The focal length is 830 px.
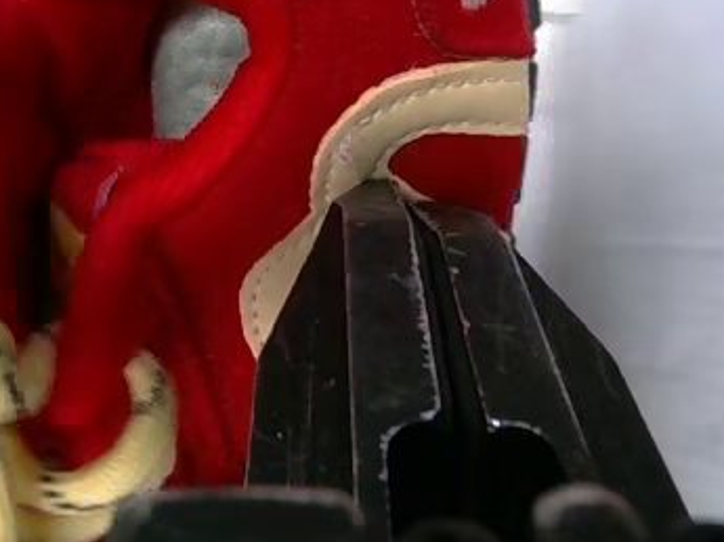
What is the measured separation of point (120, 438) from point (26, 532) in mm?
14

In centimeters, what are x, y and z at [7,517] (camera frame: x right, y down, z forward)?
(-3.8, 2.6, 9.1)

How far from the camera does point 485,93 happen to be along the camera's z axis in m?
0.11

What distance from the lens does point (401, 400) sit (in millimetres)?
63

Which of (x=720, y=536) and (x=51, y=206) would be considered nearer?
(x=720, y=536)

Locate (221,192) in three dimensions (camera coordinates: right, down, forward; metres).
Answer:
(-0.017, -0.009, 0.097)

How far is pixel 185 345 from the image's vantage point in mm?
105

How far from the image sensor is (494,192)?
4.41 inches

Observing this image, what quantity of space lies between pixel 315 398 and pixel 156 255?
0.04 meters

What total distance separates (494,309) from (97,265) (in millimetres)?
48

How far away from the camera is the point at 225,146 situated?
96mm

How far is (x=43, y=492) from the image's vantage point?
0.10 metres

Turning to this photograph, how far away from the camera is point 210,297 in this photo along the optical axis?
10.4 cm

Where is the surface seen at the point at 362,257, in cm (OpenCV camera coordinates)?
(0.0, -0.1, 7.6)

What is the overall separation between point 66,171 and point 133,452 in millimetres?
35

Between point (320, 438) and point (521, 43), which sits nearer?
point (320, 438)

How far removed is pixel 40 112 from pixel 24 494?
0.04 m

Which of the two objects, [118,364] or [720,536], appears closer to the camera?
[720,536]

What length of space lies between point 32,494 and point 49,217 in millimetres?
33

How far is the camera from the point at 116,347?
0.10 meters

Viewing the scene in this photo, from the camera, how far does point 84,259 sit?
0.10 metres
